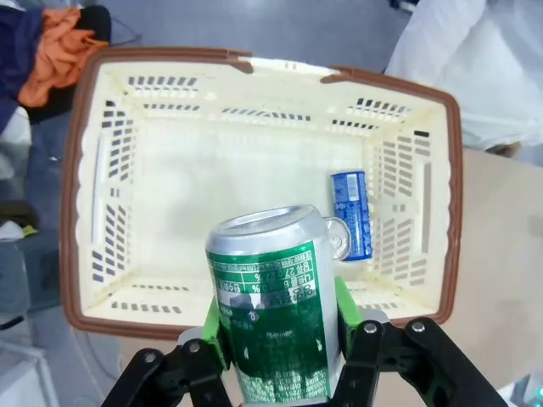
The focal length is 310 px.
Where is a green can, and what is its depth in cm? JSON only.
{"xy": [267, 281], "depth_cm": 10.7}
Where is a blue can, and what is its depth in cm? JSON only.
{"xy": [349, 213], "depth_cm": 42.6}
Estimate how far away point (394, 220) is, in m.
0.384
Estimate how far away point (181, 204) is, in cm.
41.9
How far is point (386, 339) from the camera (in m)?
0.100
